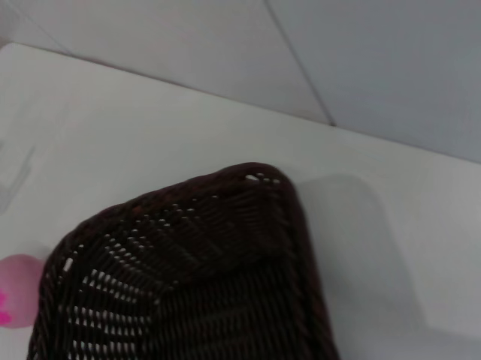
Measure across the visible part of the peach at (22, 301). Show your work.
Physical size: about 6.8 cm
Edges: (22, 254), (22, 327)
Size in pixels = 327 - 254 = 73 px
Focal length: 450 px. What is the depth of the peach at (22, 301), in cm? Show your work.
Depth = focal length * physical size / size in pixels = 450 * 6.8 / 73 = 41.9 cm
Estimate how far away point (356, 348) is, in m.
0.322
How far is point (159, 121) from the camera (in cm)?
50.6
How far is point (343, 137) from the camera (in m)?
0.404
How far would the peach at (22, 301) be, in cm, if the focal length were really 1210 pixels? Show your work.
Depth = focal length * physical size / size in pixels = 1210 * 6.8 / 73 = 112.7 cm
